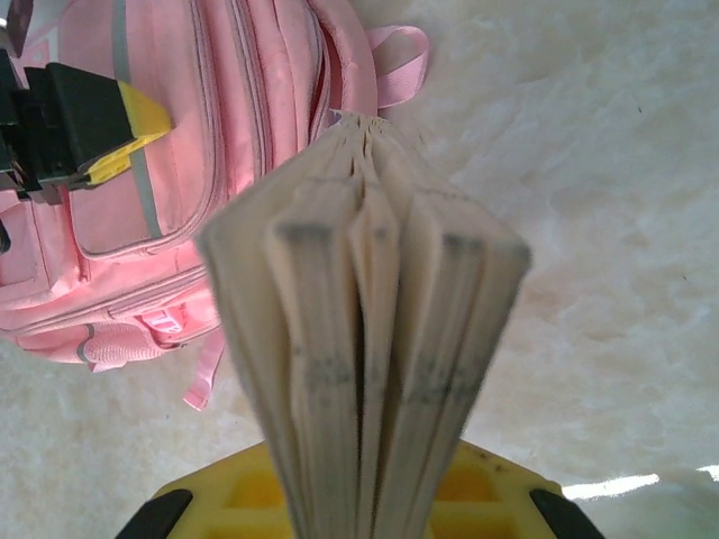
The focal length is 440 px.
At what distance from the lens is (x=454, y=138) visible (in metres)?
0.334

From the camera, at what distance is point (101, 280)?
0.365 metres

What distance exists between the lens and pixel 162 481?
467mm

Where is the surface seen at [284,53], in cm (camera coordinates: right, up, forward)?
(-5.1, 15.0, 29.8)

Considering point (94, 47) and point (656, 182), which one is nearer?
point (656, 182)

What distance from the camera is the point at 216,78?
11.90 inches

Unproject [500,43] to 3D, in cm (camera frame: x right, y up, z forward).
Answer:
(10.3, 16.9, 32.1)

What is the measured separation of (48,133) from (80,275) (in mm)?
149

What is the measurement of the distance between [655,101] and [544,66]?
0.075 meters

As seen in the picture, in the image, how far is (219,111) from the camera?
29.7 cm

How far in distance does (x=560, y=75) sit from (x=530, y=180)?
0.241ft

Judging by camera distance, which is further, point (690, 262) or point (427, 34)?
point (427, 34)

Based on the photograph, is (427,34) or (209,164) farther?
(427,34)

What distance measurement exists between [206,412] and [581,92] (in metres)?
0.426

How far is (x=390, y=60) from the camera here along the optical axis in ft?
1.190

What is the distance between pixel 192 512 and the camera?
0.058 meters

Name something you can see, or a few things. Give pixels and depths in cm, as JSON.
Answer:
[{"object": "bag", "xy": [170, 225], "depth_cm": 30.2}]

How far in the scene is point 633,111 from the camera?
280 millimetres
